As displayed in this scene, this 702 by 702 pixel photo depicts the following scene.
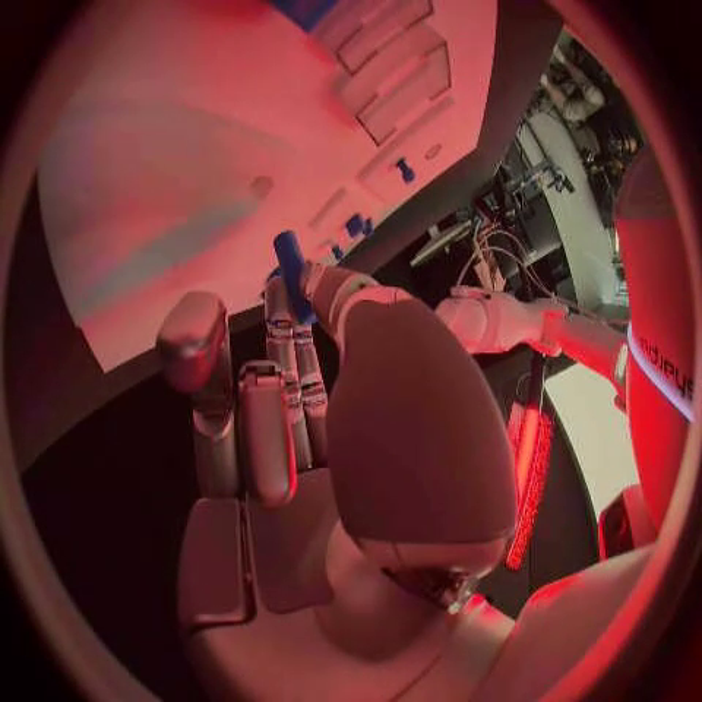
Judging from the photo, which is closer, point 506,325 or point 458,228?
point 506,325

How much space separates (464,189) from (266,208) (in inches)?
19.42

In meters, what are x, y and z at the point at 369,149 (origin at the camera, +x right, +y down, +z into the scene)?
(0.021, -0.139, 0.135)

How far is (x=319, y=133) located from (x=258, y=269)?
14.4cm

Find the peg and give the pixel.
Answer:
(288, 272)

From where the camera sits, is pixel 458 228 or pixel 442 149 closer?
pixel 442 149

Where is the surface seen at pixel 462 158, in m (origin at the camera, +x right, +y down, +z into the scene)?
(0.188, -0.247, 0.223)

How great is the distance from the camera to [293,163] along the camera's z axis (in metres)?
0.109

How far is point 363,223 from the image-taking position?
0.224m

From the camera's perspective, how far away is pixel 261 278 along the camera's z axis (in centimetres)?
23.2

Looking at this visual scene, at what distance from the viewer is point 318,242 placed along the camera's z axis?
24.5 centimetres

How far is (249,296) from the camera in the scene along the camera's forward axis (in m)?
0.254

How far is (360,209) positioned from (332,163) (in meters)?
0.101

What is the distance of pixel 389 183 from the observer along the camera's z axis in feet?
0.649

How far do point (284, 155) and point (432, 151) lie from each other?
0.174 meters

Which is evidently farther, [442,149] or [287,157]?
[442,149]

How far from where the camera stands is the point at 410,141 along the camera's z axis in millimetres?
138

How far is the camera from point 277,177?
0.112 metres
